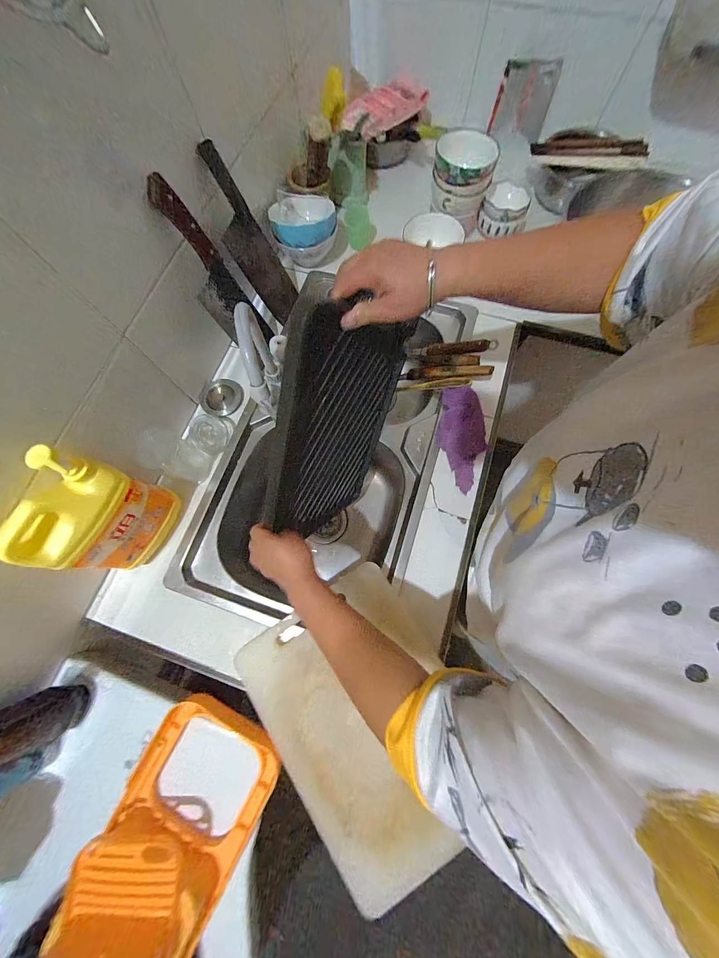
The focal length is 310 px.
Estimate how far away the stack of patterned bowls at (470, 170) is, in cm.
65.5
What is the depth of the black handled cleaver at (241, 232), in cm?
58.8
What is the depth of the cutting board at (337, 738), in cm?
48.4
